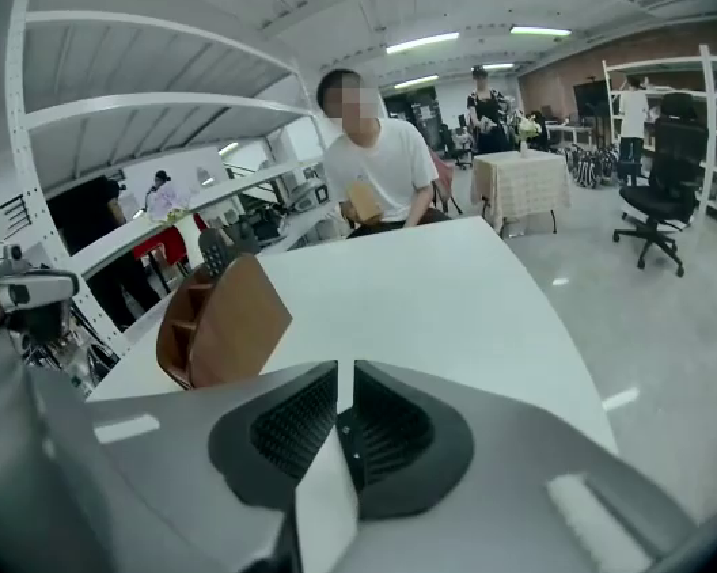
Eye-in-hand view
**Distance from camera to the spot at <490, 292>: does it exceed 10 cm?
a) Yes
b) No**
a) Yes

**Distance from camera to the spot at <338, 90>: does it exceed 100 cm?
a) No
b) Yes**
a) No

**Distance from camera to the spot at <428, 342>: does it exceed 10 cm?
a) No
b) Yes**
b) Yes

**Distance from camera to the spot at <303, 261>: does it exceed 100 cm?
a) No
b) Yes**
a) No

